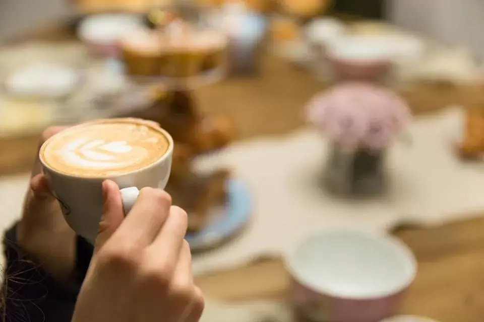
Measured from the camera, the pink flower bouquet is 1.084 metres away.
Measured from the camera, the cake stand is 1.117 metres away.
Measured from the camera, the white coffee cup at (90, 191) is 0.717 metres away.
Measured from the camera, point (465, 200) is 1.096 metres away.
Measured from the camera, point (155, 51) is 1.080 metres away.
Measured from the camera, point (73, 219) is 0.739 metres away.
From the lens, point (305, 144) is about 1.272 metres away.
